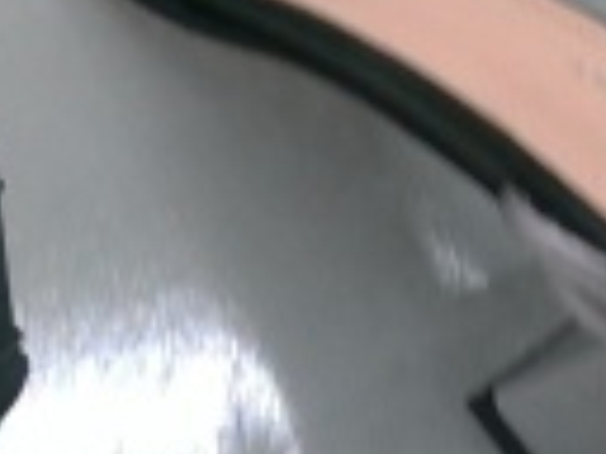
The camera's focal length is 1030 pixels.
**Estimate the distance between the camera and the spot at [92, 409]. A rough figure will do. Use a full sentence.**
From the viewpoint of this photo, the spot at [92, 409] is 146 millimetres away.

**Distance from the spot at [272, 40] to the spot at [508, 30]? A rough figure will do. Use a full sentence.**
The 3D distance between the spot at [508, 30] and the spot at [272, 40] comes to 38 millimetres.

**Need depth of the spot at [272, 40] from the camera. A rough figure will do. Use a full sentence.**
The spot at [272, 40] is at a depth of 160 millimetres.

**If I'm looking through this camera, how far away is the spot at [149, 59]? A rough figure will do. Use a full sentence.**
The distance between the lens and the spot at [149, 59] is 180 millimetres.

